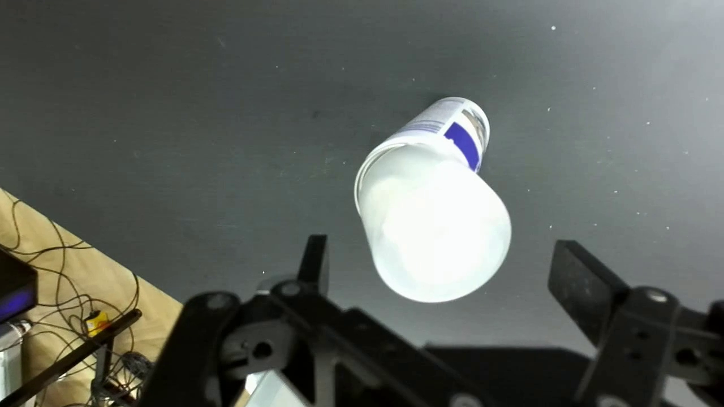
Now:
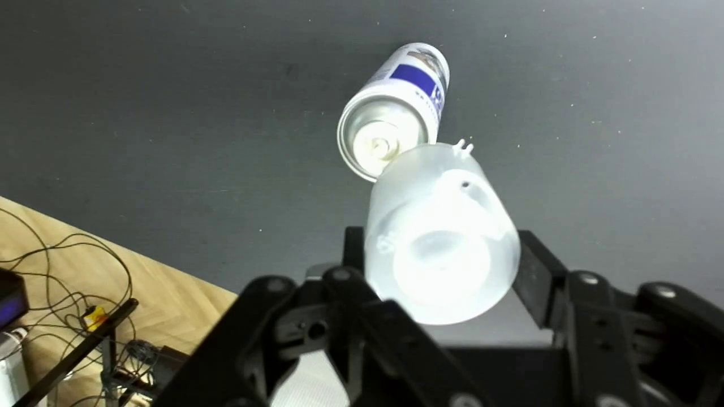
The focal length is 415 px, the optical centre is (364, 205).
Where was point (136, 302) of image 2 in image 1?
[139, 313]
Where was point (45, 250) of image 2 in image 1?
[63, 248]
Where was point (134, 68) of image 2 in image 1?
[163, 92]
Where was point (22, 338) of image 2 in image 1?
[25, 331]
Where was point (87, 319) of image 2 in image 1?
[89, 323]
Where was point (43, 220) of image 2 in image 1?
hidden
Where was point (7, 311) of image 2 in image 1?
[16, 302]
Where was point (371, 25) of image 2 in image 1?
[407, 80]
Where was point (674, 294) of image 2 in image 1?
on the gripper
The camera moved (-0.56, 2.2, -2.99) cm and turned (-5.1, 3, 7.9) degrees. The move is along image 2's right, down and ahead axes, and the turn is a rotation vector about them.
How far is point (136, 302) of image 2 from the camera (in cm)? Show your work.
In image 1: (139, 313)
Lens distortion: small
Without the rotation = (139, 313) rotated by (5.1, -3, -7.9) degrees = (130, 308)
Shift in x = 130 - 136 = -6 px, too small to triangulate
Estimated depth ≈ 194.8 cm
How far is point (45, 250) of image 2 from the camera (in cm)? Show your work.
In image 1: (63, 248)
Lens distortion: small
Without the rotation = (63, 248) rotated by (5.1, -3, -7.9) degrees = (38, 256)
Shift in x = 38 - 45 = -7 px, too small to triangulate
Estimated depth ≈ 191.3 cm
